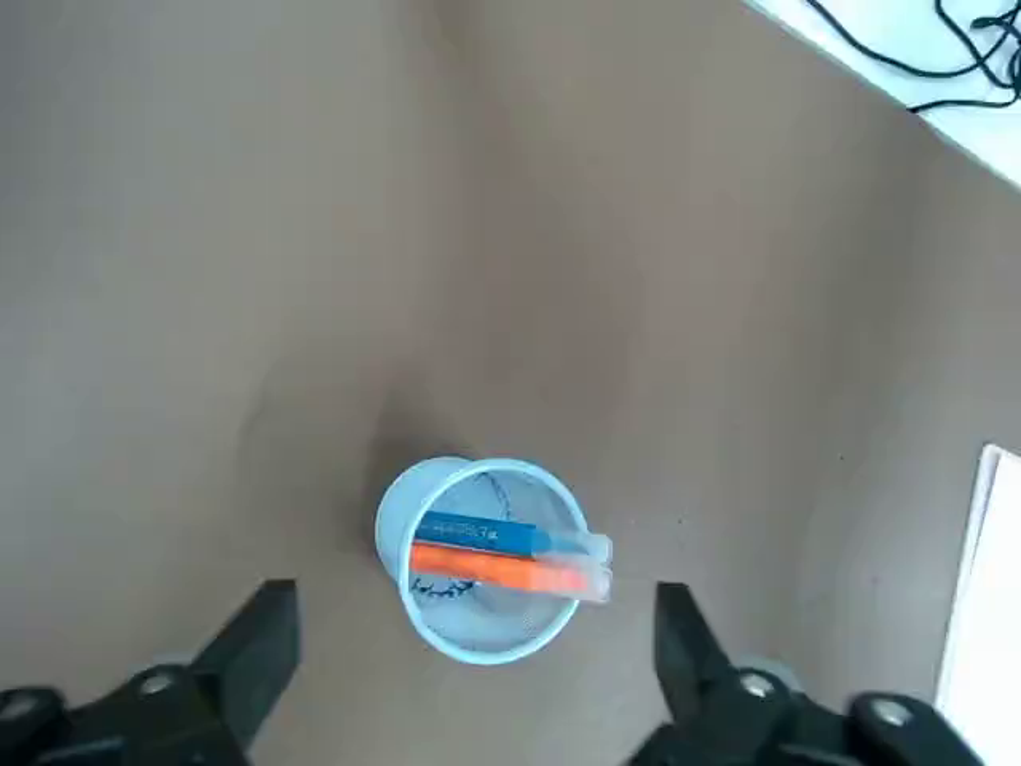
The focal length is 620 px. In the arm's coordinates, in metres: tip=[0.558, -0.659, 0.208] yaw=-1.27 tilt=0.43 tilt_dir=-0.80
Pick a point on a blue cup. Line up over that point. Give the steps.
Blue cup: at (401, 525)
Where the gripper would land: (397, 528)
Offset right in the picture ≈ 0.005 m
Offset up in the picture ≈ -0.001 m
Picture right, in the arm's axes = (cos(yaw), sin(yaw)) = (cos(-1.27), sin(-1.27)) = (0.296, -0.955)
Picture up, in the arm's axes = (-sin(yaw), cos(yaw)) = (0.955, 0.296)
Move = offset right · picture right + offset up · picture up = 0.005 · (0.296, -0.955) + (-0.001) · (0.955, 0.296) = (0.001, -0.005) m
Goal = tip + move = (0.558, -0.659) + (0.001, -0.005) = (0.559, -0.664) m
Length of the move = √(0.001² + (-0.005)²) = 0.005 m
Already lined up (within 0.02 m)? 0.005 < 0.02, so yes
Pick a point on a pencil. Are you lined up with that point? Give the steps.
Pencil: at (496, 570)
Where the gripper would land: (397, 528)
Offset right in the picture ≈ 0.044 m
Offset up in the picture ≈ -0.021 m
Picture right, in the arm's axes = (cos(yaw), sin(yaw)) = (cos(-1.27), sin(-1.27)) = (0.296, -0.955)
Picture up, in the arm's axes = (-sin(yaw), cos(yaw)) = (0.955, 0.296)
Move = offset right · picture right + offset up · picture up = 0.044 · (0.296, -0.955) + (-0.021) · (0.955, 0.296) = (-0.007, -0.048) m
Goal = tip + move = (0.558, -0.659) + (-0.007, -0.048) = (0.551, -0.707) m
Length of the move = √((-0.007)² + (-0.048)²) = 0.049 m
Lined up (within 0.02 m)? 0.049 ≥ 0.02, so no
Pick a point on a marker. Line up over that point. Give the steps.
Marker: at (479, 532)
Where the gripper would land: (397, 528)
Offset right in the picture ≈ 0.042 m
Offset up in the picture ≈ -0.007 m
Picture right, in the arm's axes = (cos(yaw), sin(yaw)) = (cos(-1.27), sin(-1.27)) = (0.296, -0.955)
Picture up, in the arm's axes = (-sin(yaw), cos(yaw)) = (0.955, 0.296)
Move = offset right · picture right + offset up · picture up = 0.042 · (0.296, -0.955) + (-0.007) · (0.955, 0.296) = (0.006, -0.042) m
Goal = tip + move = (0.558, -0.659) + (0.006, -0.042) = (0.564, -0.701) m
Length of the move = √(0.006² + (-0.042)²) = 0.042 m
Already lined up (within 0.02 m)? 0.042 ≥ 0.02, so no
